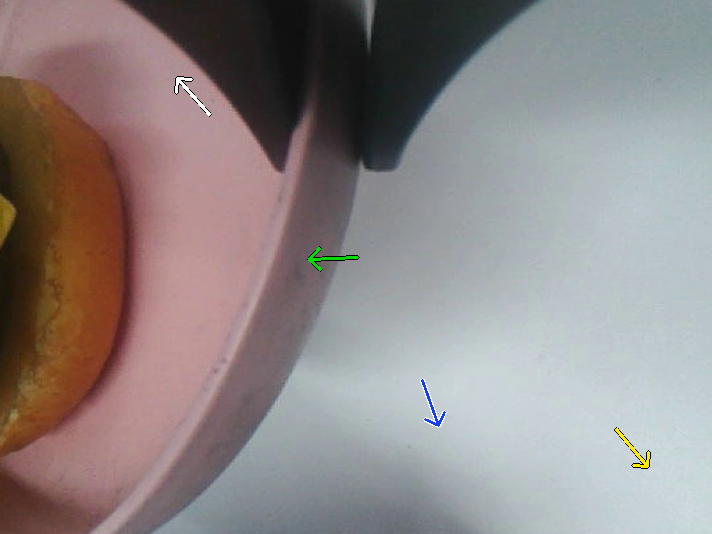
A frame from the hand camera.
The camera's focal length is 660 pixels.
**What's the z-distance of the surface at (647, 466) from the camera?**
Looks like 8.1 inches.

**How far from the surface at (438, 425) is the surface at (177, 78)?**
Around 6.3 inches, point to point.

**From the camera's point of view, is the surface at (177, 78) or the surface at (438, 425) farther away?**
The more distant is the surface at (438, 425).

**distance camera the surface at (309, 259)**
Depth: 4.1 inches.

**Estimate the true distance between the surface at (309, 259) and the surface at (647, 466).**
Estimated: 6.1 inches.

